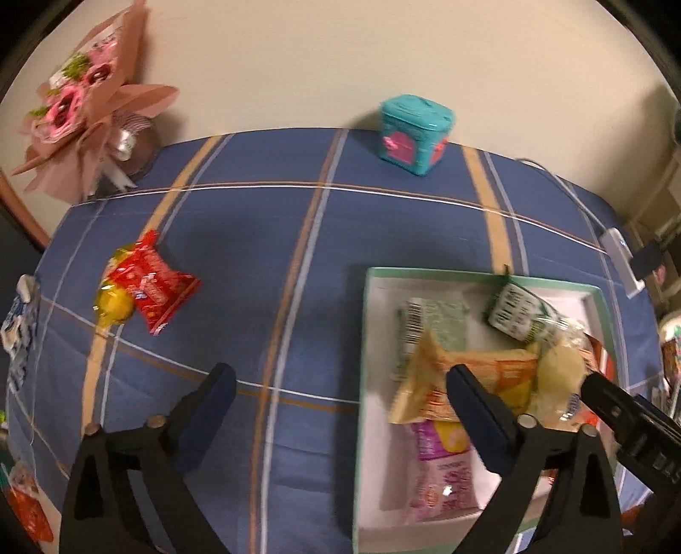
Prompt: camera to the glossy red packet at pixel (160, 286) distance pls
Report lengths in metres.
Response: 0.203 metres

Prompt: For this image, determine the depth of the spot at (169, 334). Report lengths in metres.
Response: 0.214 metres

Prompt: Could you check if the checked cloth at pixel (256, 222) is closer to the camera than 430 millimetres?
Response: yes

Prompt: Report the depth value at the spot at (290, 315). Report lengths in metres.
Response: 0.222 metres

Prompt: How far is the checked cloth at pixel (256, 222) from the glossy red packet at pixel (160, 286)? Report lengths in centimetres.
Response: 12.3 centimetres

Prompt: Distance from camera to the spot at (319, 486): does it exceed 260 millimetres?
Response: no

